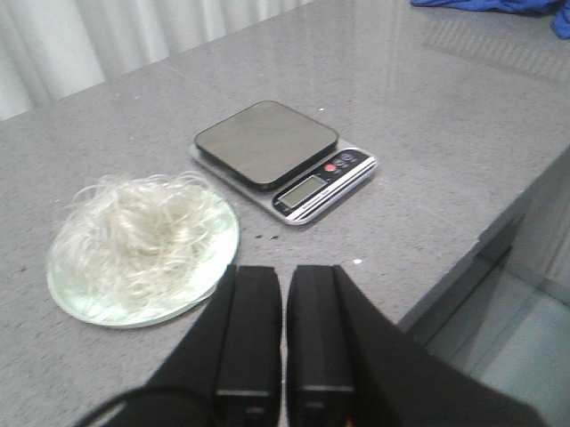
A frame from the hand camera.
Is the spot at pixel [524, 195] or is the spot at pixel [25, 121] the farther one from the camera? spot at pixel [25, 121]
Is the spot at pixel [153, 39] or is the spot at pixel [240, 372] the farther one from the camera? spot at pixel [153, 39]
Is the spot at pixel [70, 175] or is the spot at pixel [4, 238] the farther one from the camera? spot at pixel [70, 175]
